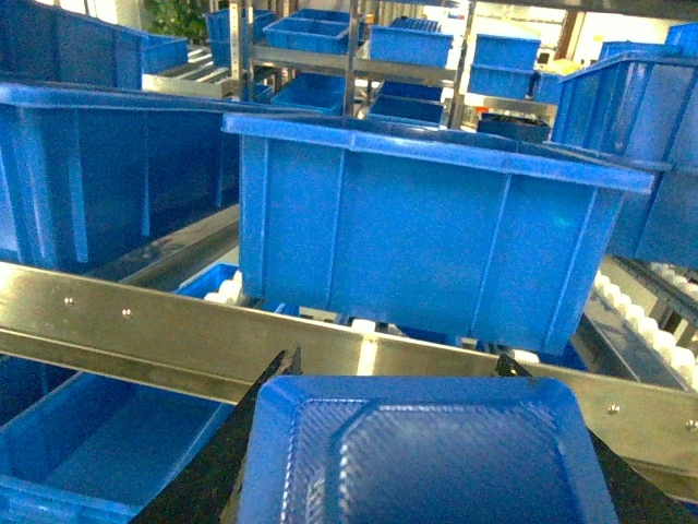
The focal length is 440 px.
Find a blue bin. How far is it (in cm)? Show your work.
Pixel: (476, 206)
Edge pixels: (241, 192), (600, 259)
Span in the image = √((600 − 241)² + (259 − 192)²) = 365 px
Actual span ≈ 30.8 cm
Depth = focal length × actual span / span in the image = 440 × 30.8 / 365 = 37.1 cm
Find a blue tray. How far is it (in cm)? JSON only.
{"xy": [55, 44], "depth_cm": 95.3}
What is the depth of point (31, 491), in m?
0.614
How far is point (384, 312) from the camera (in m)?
0.410
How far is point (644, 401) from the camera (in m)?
0.337
